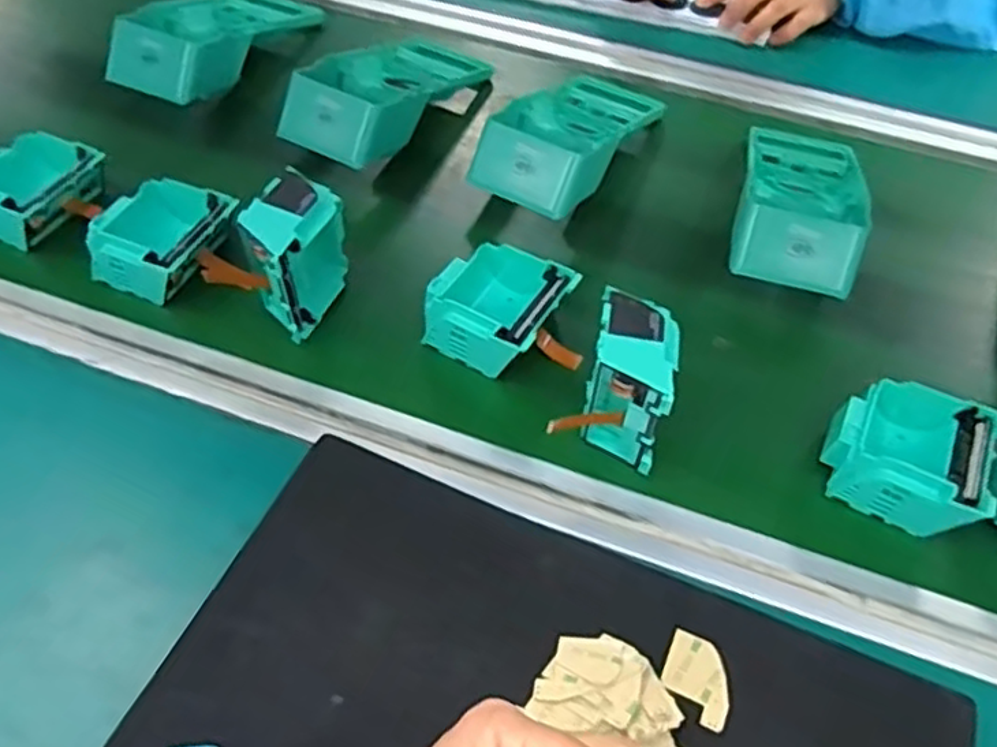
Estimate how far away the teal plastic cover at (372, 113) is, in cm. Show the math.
Endpoints: (286, 142), (468, 56)
Actual size ≈ 15.9 cm
Size in the image = √((468 − 286)² + (142 − 56)²) = 201 px
Focal length ≈ 800 px
Distance = focal length × actual size / size in the image = 800 × 15.9 / 201 = 63.3 cm
